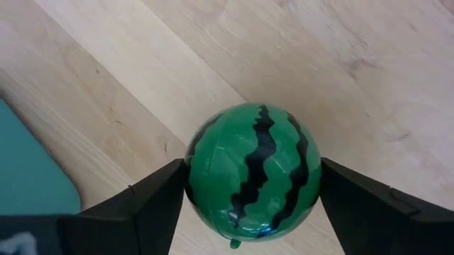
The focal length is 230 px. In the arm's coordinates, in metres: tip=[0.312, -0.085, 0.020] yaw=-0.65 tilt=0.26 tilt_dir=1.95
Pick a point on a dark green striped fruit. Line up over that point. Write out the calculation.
Dark green striped fruit: pixel (252, 156)
Spot straight below the gripper: (250, 167)
Gap right in the picture ≈ 0.004 m
Gap up in the picture ≈ 0.016 m
Picture right, in the arm's axes = (cos(yaw), sin(yaw)) = (cos(-0.65), sin(-0.65)) = (0.796, -0.605)
Picture up, in the arm's axes = (-sin(yaw), cos(yaw)) = (0.605, 0.796)
Move = gap right × picture right + gap up × picture up = 0.004 × (0.796, -0.605) + 0.016 × (0.605, 0.796) = (0.013, 0.010) m
Target = tip + move = (0.312, -0.085) + (0.013, 0.010) = (0.325, -0.075) m
Distance to move = √(0.013² + 0.010²) = 0.016 m
Lined up before the move (within 0.02 m)? 0.016 < 0.02, so yes
